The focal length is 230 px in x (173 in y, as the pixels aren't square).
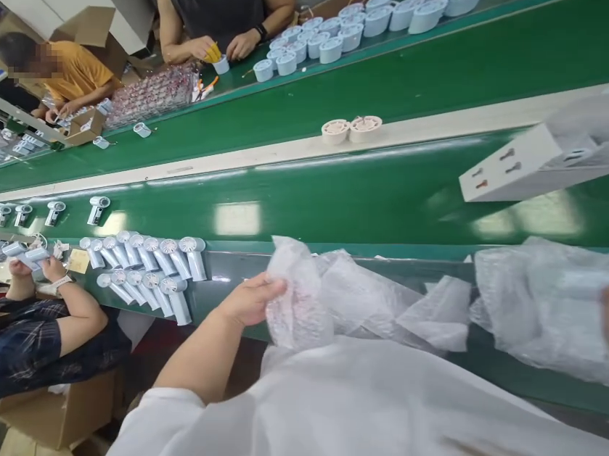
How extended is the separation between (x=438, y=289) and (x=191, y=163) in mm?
688

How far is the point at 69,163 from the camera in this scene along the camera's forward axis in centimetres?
93.9

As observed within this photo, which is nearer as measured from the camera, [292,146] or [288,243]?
[288,243]

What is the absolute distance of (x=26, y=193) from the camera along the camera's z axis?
732mm

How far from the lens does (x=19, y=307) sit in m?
0.452

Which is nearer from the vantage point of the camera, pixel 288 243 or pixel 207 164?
pixel 288 243

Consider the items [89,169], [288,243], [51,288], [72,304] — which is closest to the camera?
[288,243]

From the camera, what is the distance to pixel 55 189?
2.353 feet

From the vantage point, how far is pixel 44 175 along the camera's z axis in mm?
1010

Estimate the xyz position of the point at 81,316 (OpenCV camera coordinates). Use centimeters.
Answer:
(-61.0, 37.2, 49.0)

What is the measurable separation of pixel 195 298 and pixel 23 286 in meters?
0.759

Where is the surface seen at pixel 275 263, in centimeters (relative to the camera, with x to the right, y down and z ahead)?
(-3.9, 7.3, 39.1)

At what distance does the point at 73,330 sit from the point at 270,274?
62.9 cm

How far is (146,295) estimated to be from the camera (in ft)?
1.755

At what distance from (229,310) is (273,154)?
1.855ft

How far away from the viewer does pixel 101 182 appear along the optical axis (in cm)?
71.3

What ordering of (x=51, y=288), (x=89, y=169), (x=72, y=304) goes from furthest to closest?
(x=89, y=169) → (x=51, y=288) → (x=72, y=304)

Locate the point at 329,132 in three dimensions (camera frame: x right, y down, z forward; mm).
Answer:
(57, -311, 663)

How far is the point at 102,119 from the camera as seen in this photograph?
0.800m

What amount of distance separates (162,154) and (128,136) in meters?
0.194

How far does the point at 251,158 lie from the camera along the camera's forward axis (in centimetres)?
69.4

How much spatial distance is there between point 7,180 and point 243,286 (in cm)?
230.9
